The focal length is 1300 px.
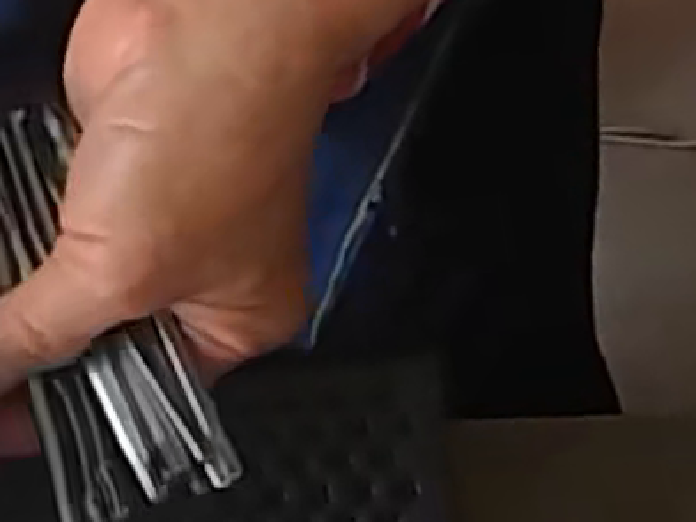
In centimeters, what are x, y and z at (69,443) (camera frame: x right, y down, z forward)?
(-6.8, 4.5, 31.6)

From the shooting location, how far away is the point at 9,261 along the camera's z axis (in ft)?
1.052

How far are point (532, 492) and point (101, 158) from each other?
225mm

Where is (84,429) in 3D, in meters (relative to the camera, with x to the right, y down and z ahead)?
(-0.065, 0.041, 0.315)

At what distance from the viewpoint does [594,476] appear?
0.447m

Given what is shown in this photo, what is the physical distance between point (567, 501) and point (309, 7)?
23.8 centimetres

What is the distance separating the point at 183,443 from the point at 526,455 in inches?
6.82

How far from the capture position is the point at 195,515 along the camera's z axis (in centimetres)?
35.5

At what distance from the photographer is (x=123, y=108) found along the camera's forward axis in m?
0.273

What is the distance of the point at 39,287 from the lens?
0.292 m

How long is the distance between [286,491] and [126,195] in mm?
116

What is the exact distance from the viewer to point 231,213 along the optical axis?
0.279m

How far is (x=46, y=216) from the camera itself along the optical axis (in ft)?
1.067

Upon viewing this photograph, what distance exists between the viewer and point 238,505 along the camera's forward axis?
0.355 m

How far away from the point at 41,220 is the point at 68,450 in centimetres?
5.8

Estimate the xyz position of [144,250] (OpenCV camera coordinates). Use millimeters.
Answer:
(-44, -2, 277)

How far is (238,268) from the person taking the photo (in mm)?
289
